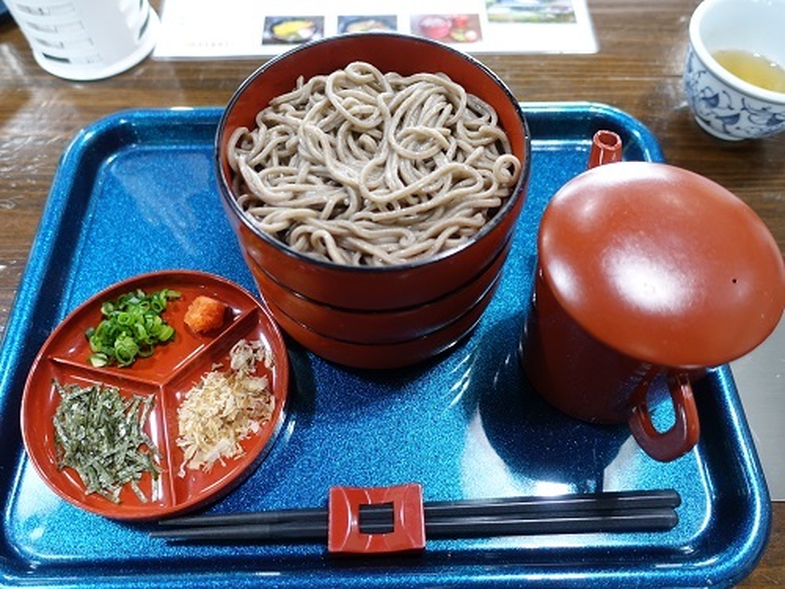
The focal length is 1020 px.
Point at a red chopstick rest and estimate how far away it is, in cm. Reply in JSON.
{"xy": [376, 542], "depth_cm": 41.0}
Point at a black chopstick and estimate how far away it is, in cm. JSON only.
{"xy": [452, 519], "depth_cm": 41.8}
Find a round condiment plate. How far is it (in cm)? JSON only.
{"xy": [162, 390], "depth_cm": 45.3}
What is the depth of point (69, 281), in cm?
50.5
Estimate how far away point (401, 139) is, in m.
0.448
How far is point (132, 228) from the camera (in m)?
0.523
